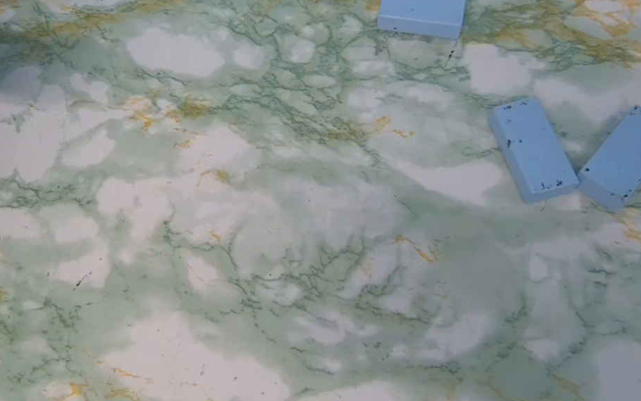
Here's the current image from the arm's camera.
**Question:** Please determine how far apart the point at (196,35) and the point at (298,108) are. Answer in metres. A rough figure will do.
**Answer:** 0.11

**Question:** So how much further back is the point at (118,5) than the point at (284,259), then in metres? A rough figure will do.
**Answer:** 0.09

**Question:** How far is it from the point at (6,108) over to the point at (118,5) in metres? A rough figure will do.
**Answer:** 0.12

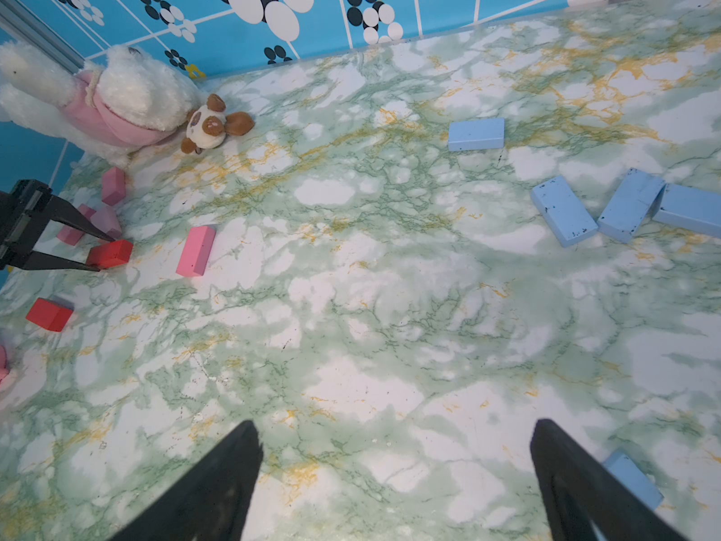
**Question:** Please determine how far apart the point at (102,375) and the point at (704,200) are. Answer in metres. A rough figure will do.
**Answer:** 0.63

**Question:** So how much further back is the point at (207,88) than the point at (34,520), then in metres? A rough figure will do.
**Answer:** 0.23

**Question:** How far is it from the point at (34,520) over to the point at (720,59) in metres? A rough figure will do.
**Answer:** 0.83

